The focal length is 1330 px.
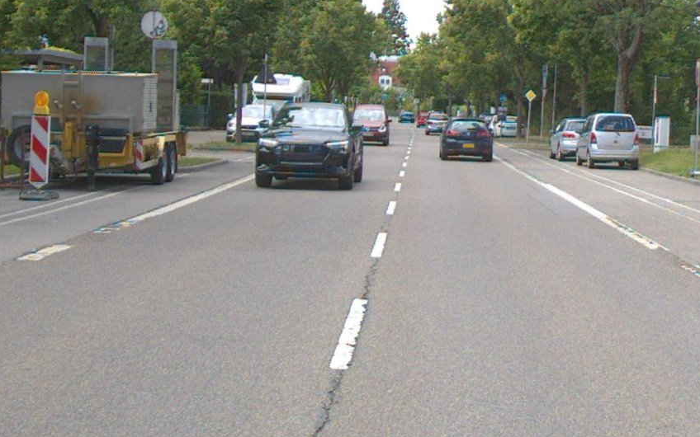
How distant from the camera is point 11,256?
1373 centimetres

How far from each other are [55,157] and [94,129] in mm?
1360

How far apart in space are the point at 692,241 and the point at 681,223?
2829 millimetres

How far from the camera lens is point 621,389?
7.62 metres

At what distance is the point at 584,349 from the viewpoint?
9.03m

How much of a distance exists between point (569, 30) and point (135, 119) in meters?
39.3

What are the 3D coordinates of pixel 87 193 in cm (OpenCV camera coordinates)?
(-462, -44, 2413)

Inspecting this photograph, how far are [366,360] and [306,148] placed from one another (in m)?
18.3

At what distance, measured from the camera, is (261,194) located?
991 inches

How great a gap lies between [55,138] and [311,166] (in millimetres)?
5125

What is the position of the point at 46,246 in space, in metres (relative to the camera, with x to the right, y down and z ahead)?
(-3.26, 0.28, 14.84)

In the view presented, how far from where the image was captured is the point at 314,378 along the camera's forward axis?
788 centimetres

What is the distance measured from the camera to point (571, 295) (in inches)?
461

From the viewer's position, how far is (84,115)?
959 inches

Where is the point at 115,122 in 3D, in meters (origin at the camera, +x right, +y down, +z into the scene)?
(-4.20, -1.66, 24.40)

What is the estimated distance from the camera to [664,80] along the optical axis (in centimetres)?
6823

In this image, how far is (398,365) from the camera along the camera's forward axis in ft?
27.5
